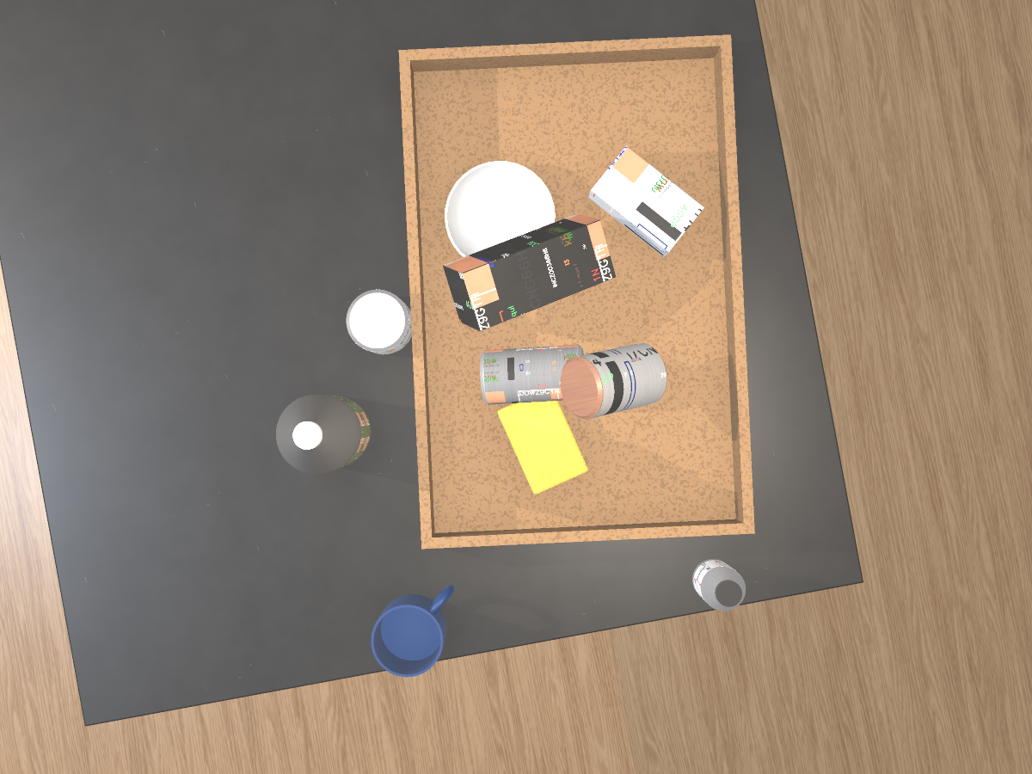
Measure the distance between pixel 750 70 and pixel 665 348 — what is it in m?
0.362

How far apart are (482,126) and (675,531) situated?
0.554 metres

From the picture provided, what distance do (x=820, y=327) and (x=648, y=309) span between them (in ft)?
3.008

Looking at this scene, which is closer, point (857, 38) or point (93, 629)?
point (93, 629)

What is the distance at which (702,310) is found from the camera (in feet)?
6.934

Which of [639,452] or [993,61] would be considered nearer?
[639,452]

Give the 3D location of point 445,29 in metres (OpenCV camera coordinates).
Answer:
(-0.087, -0.445, 2.120)

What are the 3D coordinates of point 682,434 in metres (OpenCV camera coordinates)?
(0.207, 0.059, 2.112)

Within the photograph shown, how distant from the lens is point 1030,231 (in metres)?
2.957

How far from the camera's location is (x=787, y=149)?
9.705 feet

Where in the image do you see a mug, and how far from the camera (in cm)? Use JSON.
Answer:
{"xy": [410, 634], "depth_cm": 210.8}

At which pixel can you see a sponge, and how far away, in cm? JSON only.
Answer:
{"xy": [543, 443], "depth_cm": 208.0}

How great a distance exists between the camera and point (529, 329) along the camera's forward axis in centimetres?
211.3

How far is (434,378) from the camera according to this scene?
6.931 ft

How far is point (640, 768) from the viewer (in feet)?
9.670

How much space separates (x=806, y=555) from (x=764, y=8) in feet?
3.989

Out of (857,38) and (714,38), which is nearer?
(714,38)

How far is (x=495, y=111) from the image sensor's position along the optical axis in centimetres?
211.6

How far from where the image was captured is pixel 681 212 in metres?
2.042
